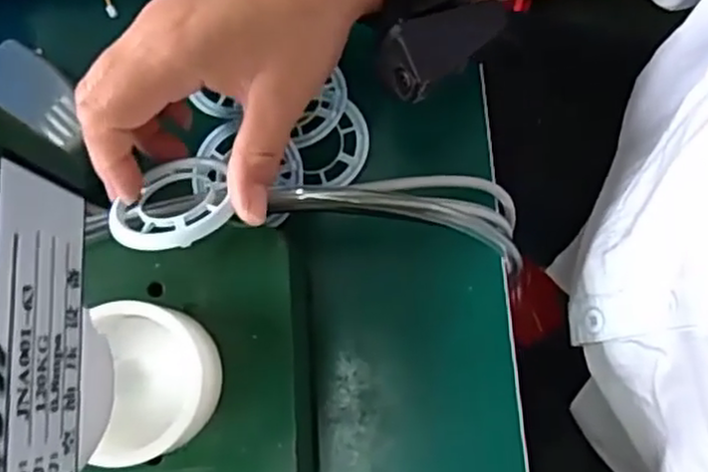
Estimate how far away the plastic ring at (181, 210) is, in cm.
30.0
